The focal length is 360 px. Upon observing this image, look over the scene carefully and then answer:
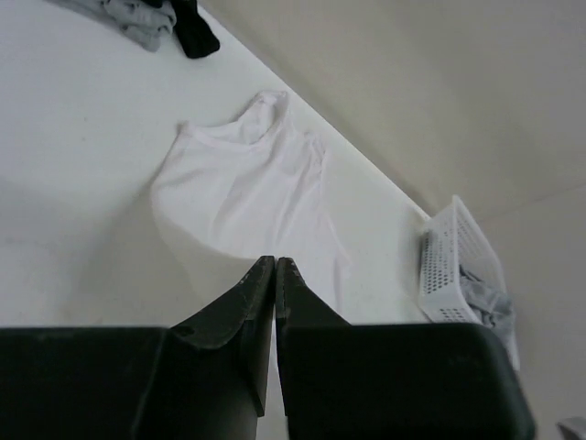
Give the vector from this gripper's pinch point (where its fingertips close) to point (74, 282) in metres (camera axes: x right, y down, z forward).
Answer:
(-0.173, 0.032, 0.148)

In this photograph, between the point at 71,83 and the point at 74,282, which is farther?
the point at 71,83

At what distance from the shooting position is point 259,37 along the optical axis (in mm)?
663

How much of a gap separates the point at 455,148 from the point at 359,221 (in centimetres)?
33.9

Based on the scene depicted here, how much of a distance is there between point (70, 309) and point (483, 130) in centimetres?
83.0

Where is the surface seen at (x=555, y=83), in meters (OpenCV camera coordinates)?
(0.514, -0.270, 0.674)

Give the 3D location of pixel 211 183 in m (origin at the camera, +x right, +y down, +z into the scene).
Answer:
(-0.094, -0.052, 0.449)

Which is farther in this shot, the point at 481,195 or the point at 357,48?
the point at 481,195

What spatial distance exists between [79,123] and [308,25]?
0.454 m

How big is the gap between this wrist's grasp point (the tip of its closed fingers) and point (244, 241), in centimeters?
30.7

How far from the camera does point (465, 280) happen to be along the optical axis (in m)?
0.830

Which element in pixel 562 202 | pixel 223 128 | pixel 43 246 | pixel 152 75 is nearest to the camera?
pixel 43 246

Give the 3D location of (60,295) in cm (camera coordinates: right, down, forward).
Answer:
(-18.3, 5.7, 28.7)

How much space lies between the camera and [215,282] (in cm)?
39.8

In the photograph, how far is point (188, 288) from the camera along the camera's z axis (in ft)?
1.220

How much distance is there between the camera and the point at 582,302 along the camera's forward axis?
30.24 inches

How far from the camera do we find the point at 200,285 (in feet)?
1.261

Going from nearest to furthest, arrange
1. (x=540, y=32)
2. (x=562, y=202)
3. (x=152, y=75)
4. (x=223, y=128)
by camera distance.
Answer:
(x=152, y=75)
(x=223, y=128)
(x=540, y=32)
(x=562, y=202)

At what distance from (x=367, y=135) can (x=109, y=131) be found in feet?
1.952

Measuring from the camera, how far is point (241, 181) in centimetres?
49.0

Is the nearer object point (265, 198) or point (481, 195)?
point (265, 198)

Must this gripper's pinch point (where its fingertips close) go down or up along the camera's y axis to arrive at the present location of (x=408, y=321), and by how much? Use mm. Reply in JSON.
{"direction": "down", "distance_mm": 166}

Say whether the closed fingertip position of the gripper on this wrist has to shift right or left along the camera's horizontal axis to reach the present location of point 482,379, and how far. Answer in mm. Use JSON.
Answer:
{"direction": "right", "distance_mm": 21}

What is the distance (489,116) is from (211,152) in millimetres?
612

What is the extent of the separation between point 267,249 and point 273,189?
10.4 centimetres

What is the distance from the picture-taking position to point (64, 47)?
1.223 ft

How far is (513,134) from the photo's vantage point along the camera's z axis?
778mm
